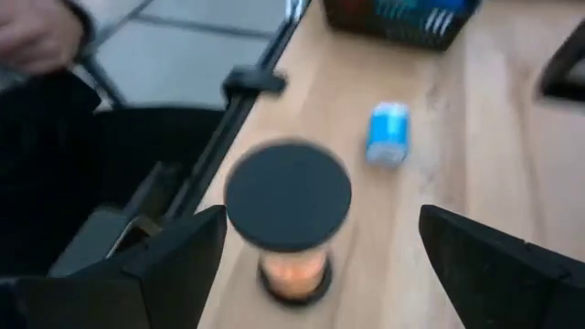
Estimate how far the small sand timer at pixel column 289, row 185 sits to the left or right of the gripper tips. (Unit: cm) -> left 1.2 centimeters
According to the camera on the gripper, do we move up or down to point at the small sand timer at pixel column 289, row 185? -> up
